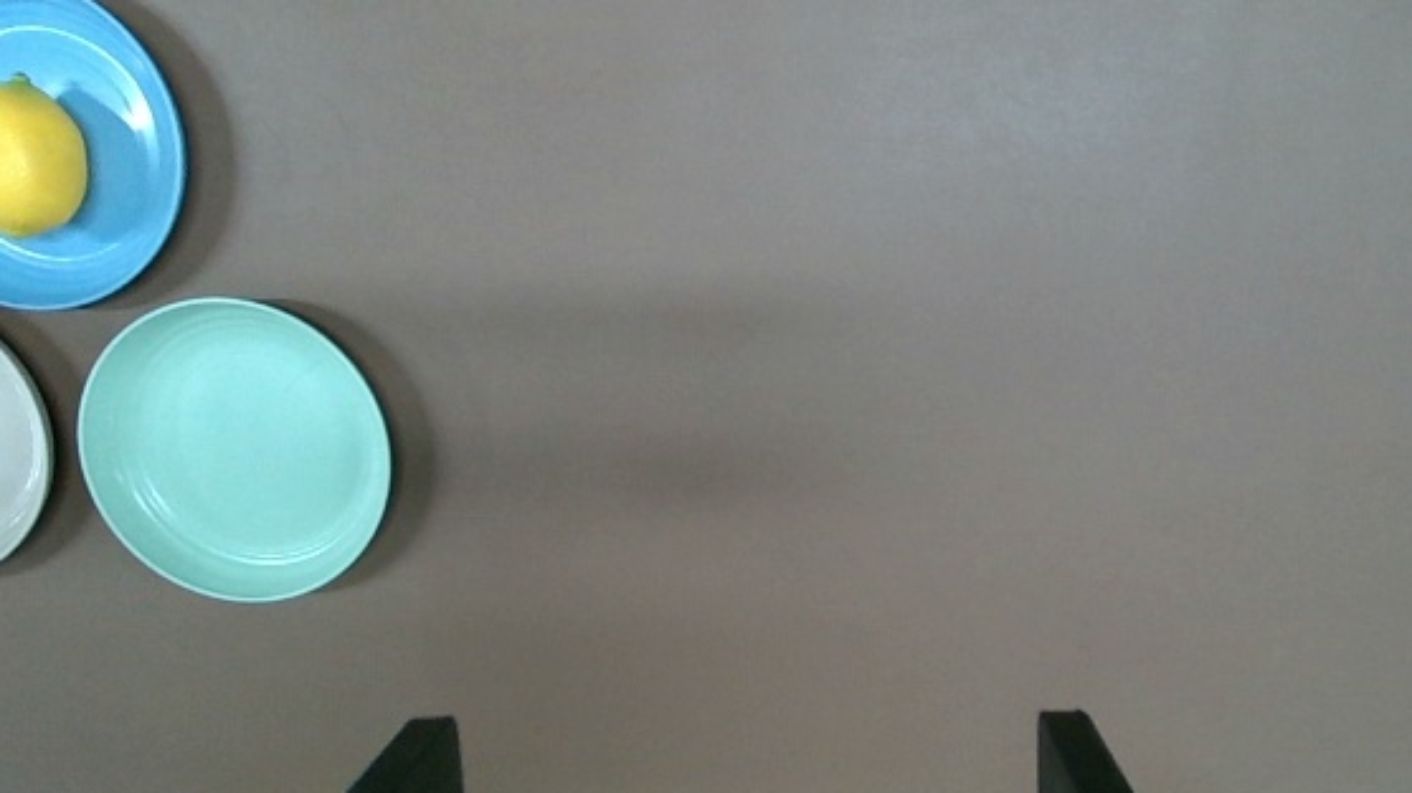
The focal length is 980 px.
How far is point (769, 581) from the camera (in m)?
0.64
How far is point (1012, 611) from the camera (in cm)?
63.8
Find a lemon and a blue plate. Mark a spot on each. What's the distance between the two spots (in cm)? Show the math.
Lemon: at (31, 158), depth ≈ 54.9 cm
Blue plate: at (133, 163), depth ≈ 59.2 cm
Offset across the image ≈ 2.7 cm
Depth offset = 59.2 − 54.9 = 4.3 cm
Total distance = √(offset across the image² + depth offset²) = √(2.7² + 4.3²) = 5.1 cm
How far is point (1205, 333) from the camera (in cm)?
59.8
